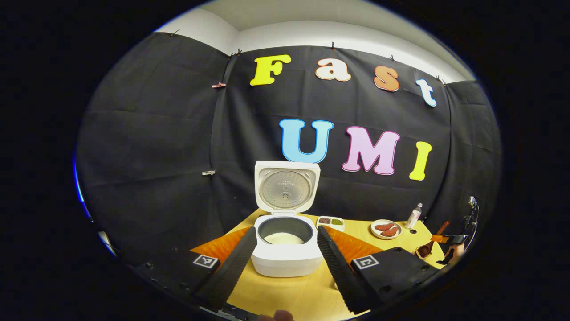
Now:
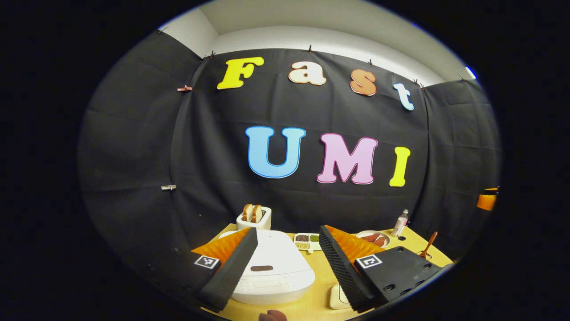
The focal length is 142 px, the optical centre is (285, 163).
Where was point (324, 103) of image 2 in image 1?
[350, 98]
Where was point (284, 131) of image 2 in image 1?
[314, 123]
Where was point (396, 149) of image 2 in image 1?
[418, 143]
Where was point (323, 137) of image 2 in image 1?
[349, 130]
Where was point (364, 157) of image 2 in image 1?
[386, 149]
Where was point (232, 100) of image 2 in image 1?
[265, 94]
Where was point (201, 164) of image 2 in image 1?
[239, 152]
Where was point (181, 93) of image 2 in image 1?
[216, 89]
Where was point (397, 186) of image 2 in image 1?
[416, 180]
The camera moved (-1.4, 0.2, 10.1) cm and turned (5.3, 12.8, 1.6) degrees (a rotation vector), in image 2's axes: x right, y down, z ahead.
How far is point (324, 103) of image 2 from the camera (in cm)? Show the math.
Same point in image 1: (350, 98)
Lens distortion: too large to triangulate
Depth by eye ~ 73.7 cm
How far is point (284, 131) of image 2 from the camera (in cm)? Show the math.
Same point in image 1: (314, 123)
Lens distortion: too large to triangulate
Depth by eye ~ 74.8 cm
